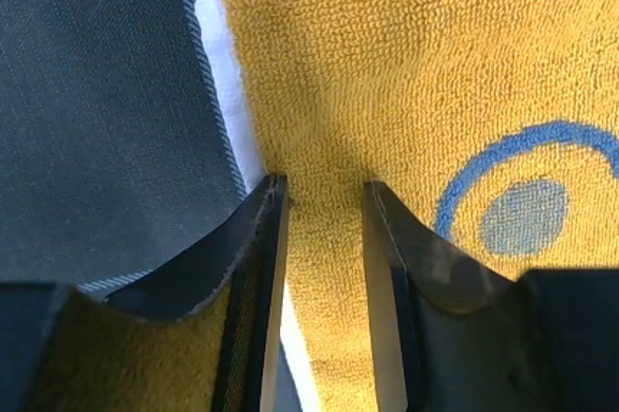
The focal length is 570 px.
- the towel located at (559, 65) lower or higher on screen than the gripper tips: higher
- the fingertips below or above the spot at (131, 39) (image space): below
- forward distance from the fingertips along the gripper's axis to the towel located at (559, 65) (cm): 2
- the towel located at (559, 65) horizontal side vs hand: right
